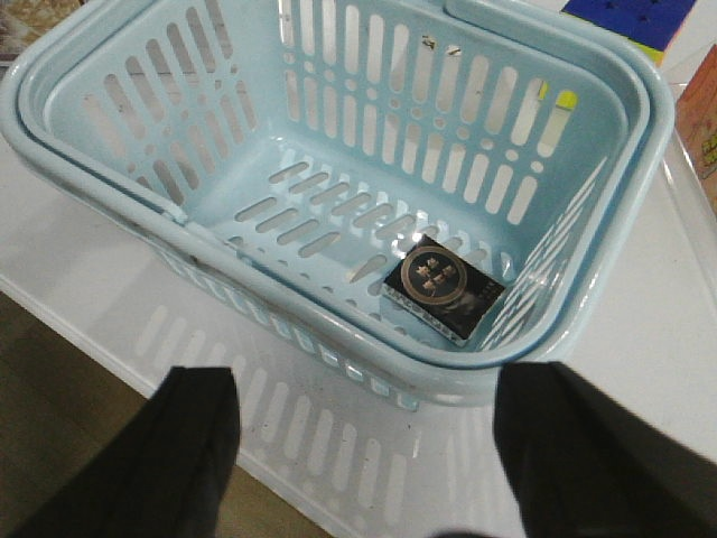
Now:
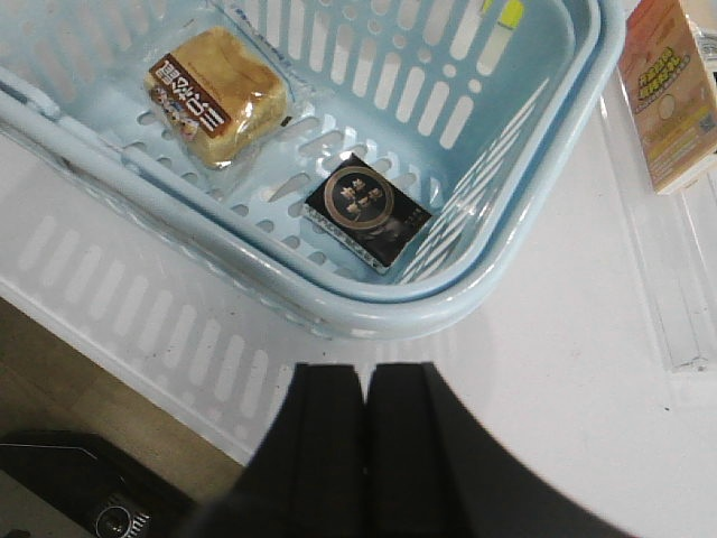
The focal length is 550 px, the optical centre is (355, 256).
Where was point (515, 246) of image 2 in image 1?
[588, 312]
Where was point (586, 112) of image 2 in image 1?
[644, 187]
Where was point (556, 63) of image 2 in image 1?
[612, 143]
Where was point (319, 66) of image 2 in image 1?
[391, 159]
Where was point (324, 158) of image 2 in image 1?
[398, 240]
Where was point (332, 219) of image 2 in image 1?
[409, 296]
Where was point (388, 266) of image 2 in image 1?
[466, 338]
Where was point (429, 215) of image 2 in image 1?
[503, 288]
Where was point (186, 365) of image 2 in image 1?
[281, 440]
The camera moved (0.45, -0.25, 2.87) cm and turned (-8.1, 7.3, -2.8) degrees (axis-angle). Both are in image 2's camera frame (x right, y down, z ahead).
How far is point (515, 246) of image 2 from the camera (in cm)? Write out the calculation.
Match in image 1: (588, 312)
Lens distortion: small
Without the rotation = (588, 312) rotated by (8.1, -7.3, 2.8) degrees = (507, 242)
Disparity in x = 507 - 515 = -8 px, too small to triangulate
Depth by eye ~ 20.7 cm
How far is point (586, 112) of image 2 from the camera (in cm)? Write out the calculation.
Match in image 1: (644, 187)
Lens distortion: small
Without the rotation = (644, 187) rotated by (8.1, -7.3, 2.8) degrees = (570, 125)
Disparity in x = 570 - 586 = -16 px
Pixels from centre = 570 - 355 = 215 px
Depth = (focal length * move right - pixels from centre * move ahead) / disparity = (550 * 0.45 - 215 * 2.87) / (-16) = (247.5 - 617.05) / (-16) = -369.55 / (-16) = 23.1 cm
